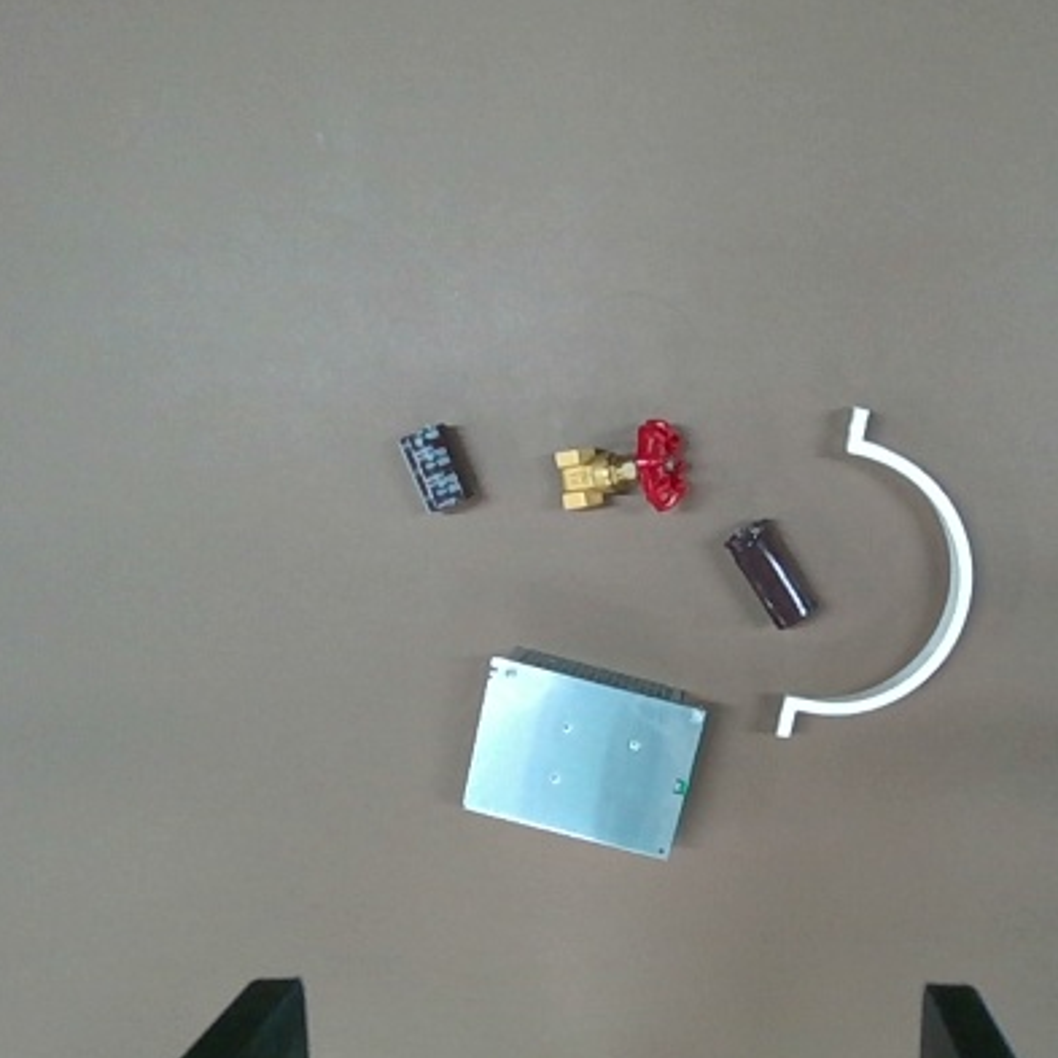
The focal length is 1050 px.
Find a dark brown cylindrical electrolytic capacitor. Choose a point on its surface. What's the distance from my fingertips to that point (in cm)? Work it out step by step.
Where the fingertips would meet: at (613, 1041), depth: about 16.4 cm
Dark brown cylindrical electrolytic capacitor: at (757, 547), depth: about 61.1 cm
Forward = object depth - fingertip depth = 61.1 - 16.4 = 44.7 cm
Right of the fingertips: about 5.6 cm
Down from the fingertips: about -12.0 cm
Total distance = sqrt(forward^2 + right^2 + down^2) = sqrt(44.7^2 + 5.6^2 + (-12.0)^2) = 46.6 cm
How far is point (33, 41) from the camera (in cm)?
59.3
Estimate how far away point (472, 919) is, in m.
0.691
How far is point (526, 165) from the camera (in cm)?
59.1
